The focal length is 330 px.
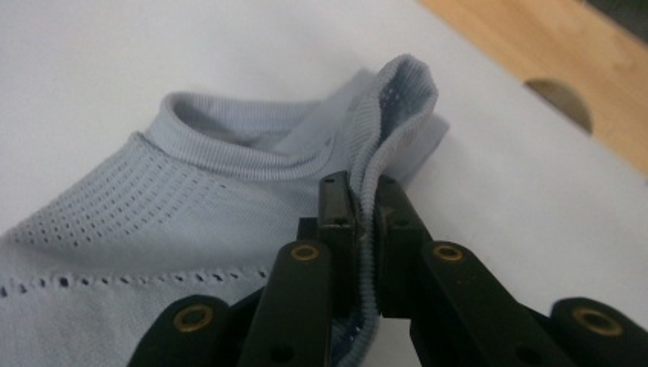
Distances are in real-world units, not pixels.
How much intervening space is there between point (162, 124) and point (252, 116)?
0.041 m

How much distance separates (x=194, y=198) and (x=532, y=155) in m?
0.163

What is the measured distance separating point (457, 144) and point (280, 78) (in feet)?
0.311

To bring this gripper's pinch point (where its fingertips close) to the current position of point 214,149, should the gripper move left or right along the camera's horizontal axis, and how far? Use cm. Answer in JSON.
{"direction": "left", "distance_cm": 5.3}

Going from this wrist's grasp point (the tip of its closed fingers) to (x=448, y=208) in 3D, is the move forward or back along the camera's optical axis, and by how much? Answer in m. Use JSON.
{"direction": "forward", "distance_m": 0.045}

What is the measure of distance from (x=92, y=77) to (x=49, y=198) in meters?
0.062

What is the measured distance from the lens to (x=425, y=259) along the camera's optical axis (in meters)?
0.069

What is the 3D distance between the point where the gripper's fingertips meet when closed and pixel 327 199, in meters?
0.022

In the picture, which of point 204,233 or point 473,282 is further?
point 204,233

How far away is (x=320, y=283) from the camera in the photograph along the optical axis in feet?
0.207

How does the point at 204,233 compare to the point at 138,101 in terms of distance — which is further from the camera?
the point at 138,101

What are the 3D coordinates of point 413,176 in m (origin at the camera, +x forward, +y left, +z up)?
(0.159, -0.043, 0.003)

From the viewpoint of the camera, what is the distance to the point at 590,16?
21.3cm

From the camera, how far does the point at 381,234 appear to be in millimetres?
80

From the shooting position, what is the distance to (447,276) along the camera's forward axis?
0.210 ft

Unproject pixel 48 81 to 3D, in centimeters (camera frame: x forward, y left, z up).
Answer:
(15.6, 13.0, 4.8)

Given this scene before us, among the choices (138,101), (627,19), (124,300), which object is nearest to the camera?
(124,300)

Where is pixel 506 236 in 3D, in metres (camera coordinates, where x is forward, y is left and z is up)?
(0.157, -0.087, -0.025)

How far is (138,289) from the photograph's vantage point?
116mm

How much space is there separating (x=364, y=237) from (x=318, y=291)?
0.031 meters

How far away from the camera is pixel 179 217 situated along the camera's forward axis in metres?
0.130

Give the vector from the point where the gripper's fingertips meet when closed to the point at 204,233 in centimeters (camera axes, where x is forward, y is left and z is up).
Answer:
(1.9, 5.6, -1.3)

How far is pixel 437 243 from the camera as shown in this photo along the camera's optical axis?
0.244ft

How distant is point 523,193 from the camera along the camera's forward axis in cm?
16.3

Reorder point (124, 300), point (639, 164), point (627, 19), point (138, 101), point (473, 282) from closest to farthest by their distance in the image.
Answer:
point (473, 282) < point (124, 300) < point (138, 101) < point (639, 164) < point (627, 19)

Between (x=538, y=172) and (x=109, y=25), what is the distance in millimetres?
229

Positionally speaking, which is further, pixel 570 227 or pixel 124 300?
pixel 570 227
